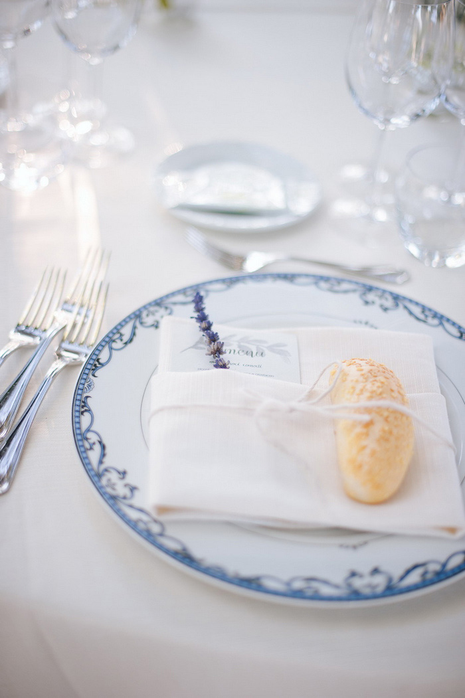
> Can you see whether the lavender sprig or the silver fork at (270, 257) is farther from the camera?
the silver fork
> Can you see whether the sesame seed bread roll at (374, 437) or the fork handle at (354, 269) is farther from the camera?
the fork handle
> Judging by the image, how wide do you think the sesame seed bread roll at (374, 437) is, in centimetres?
4.3 cm
